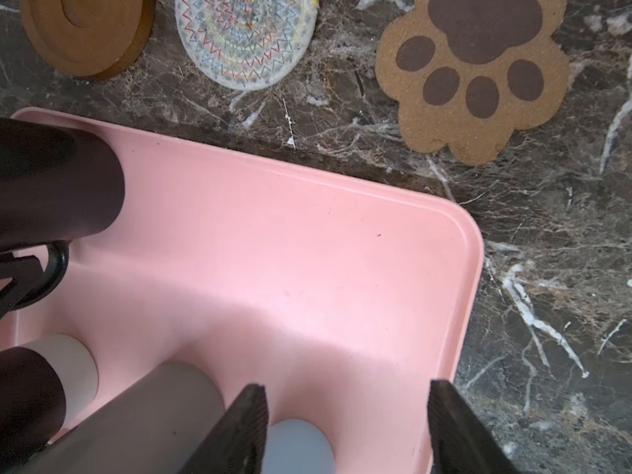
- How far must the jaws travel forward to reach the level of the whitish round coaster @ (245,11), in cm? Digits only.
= 19.5
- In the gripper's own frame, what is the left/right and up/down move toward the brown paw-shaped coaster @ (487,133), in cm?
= 8.7 to the right / 4.0 up
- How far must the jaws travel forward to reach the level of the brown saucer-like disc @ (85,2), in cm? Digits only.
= 22.0
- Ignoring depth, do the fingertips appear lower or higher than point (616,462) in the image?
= higher
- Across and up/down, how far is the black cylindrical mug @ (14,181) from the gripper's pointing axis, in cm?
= 19.3 to the left / 2.3 up
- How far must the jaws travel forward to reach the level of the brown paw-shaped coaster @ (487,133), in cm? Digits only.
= 14.4
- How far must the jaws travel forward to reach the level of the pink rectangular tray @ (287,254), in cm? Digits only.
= 14.1
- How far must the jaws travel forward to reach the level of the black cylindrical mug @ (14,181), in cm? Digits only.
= 11.0
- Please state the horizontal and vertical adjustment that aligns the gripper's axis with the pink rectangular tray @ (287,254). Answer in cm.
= 4.6 to the left / 4.3 down
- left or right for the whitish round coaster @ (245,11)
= left
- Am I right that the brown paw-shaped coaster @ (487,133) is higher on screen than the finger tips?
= yes
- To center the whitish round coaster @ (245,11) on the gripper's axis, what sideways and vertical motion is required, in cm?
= 7.2 to the left / 10.7 up
